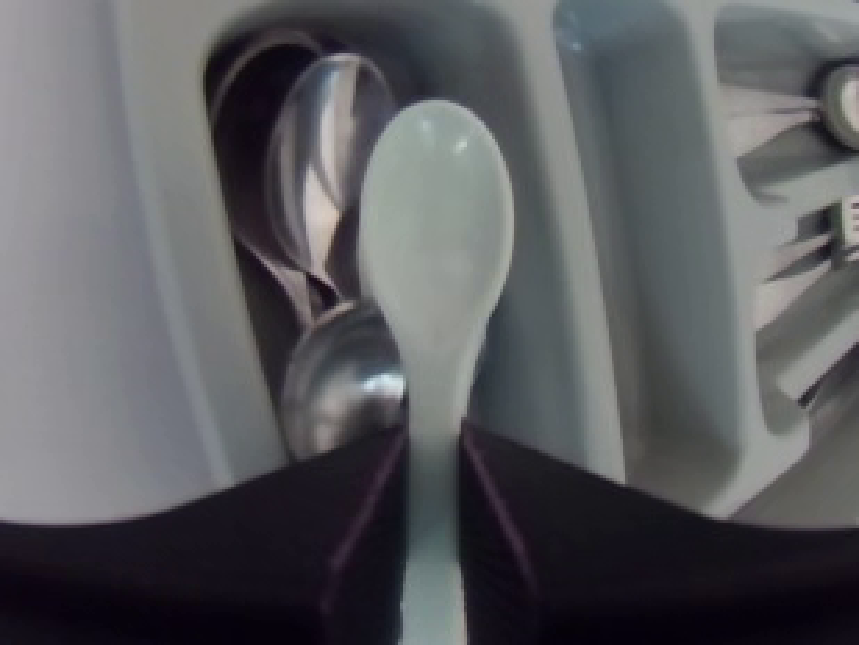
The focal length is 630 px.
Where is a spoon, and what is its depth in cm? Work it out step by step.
Pixel: (334, 115)
Edges: (305, 268), (345, 55)
Apparent size = sqrt((345 - 305)^2 + (268 - 55)^2) = 217 px
Physical size: about 3.8 cm
Depth = focal length * physical size / apparent size = 630 * 3.8 / 217 = 11.0 cm
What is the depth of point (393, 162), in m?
0.105
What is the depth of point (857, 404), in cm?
25.7
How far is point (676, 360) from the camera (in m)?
0.153
